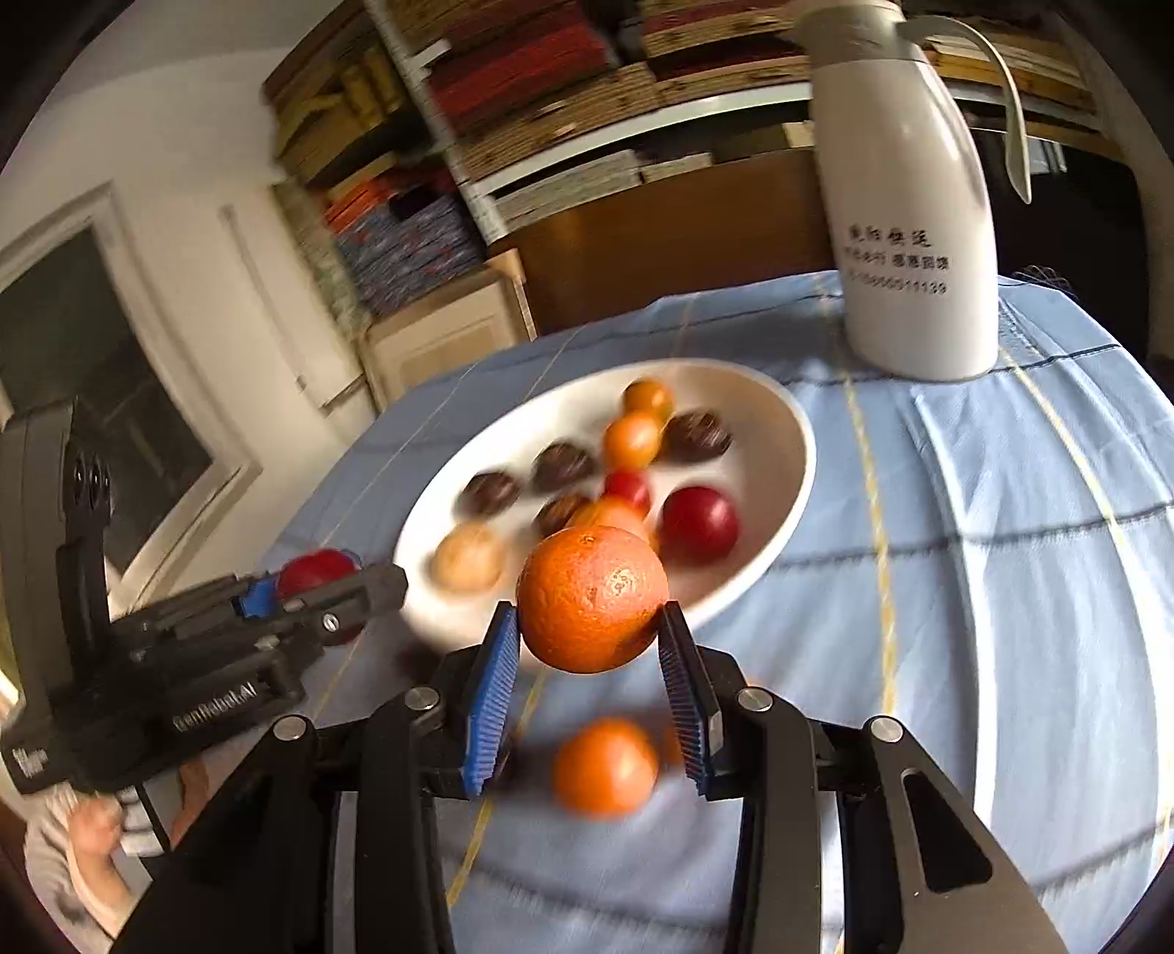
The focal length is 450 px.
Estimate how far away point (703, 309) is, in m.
0.481
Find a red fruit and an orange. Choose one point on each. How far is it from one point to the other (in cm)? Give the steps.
Red fruit: pixel (698, 518), depth ≈ 19.6 cm
Orange: pixel (593, 588), depth ≈ 11.0 cm
Gap in the image plane ≈ 4.9 cm
Depth gap = 19.6 - 11.0 = 8.6 cm
Distance = sqrt(gap in the image plane^2 + depth gap^2) = sqrt(4.9^2 + 8.6^2) = 9.9 cm
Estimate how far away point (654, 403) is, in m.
0.297
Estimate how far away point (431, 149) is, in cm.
120.7
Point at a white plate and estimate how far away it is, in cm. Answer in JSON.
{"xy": [768, 468], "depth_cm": 23.6}
